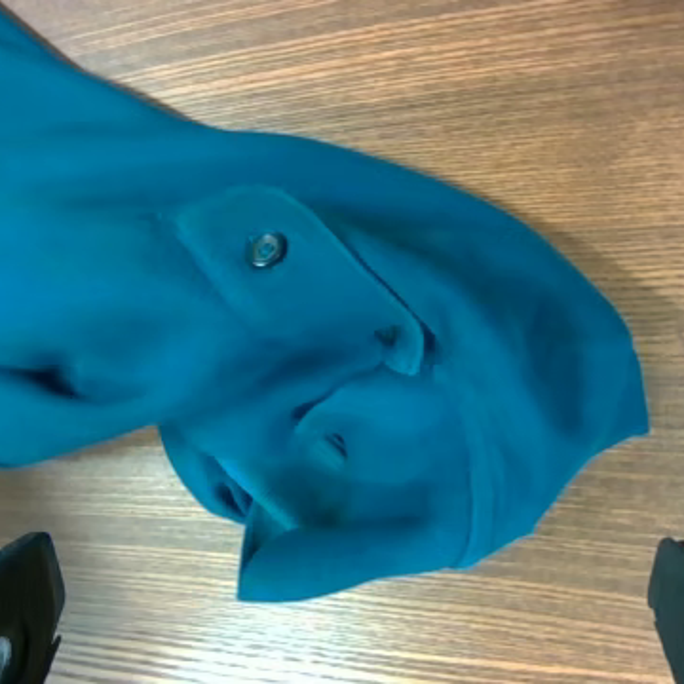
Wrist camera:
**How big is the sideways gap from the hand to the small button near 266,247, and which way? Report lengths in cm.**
Left by 2.9cm.

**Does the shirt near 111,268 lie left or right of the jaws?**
Left.

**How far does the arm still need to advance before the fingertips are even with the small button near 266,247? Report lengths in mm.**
About 95mm.

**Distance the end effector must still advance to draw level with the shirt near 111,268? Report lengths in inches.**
About 4.5in.

